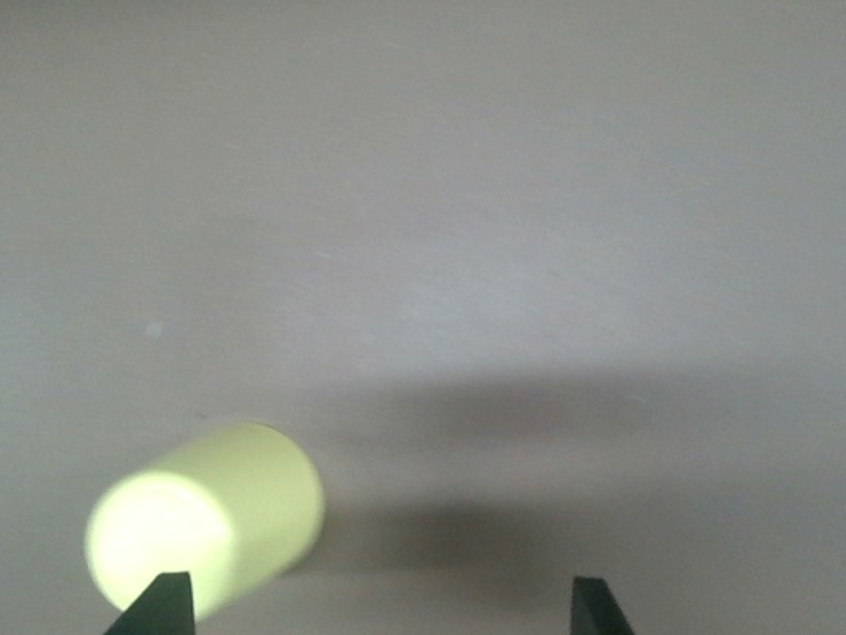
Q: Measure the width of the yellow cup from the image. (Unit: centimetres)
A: 5.9 cm
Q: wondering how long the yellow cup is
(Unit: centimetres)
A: 10.1 cm
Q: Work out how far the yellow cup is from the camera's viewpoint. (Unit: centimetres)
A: 22.7 cm
